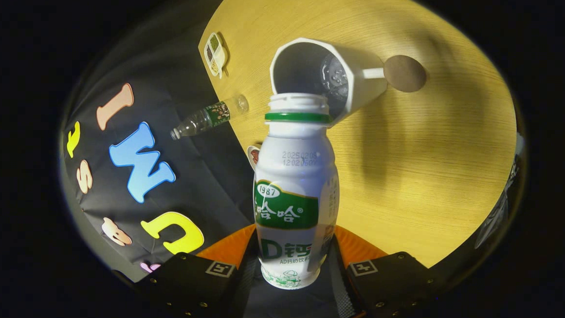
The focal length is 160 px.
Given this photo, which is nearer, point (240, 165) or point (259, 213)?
point (259, 213)

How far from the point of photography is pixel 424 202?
0.164 meters

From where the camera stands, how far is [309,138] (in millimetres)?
80

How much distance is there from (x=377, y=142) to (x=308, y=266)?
0.628 feet

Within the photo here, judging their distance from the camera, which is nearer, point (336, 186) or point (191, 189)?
point (336, 186)

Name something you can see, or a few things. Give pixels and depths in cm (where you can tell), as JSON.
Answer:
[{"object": "white angular cup", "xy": [300, 67], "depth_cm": 12.6}, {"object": "small divided dish", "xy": [215, 54], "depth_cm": 34.5}, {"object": "white juice bottle", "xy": [295, 176], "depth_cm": 7.7}, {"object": "wooden table", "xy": [416, 176], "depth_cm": 16.2}, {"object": "round brown coaster", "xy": [406, 73]}, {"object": "clear plastic bottle", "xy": [207, 118]}]

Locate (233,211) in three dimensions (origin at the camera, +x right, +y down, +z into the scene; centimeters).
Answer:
(-25.2, 30.0, 73.8)

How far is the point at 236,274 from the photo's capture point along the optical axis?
6.2cm

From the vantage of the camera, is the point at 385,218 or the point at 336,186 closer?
the point at 336,186

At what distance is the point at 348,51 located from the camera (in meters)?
0.068

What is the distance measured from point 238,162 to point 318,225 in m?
0.709

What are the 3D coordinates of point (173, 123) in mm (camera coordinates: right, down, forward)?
(-528, -198, 620)

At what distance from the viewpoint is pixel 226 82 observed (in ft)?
1.392

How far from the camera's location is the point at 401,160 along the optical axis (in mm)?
173

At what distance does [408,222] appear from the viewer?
0.202 meters

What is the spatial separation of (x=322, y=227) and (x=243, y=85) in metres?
0.413

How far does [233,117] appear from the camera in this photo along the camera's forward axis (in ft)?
1.324
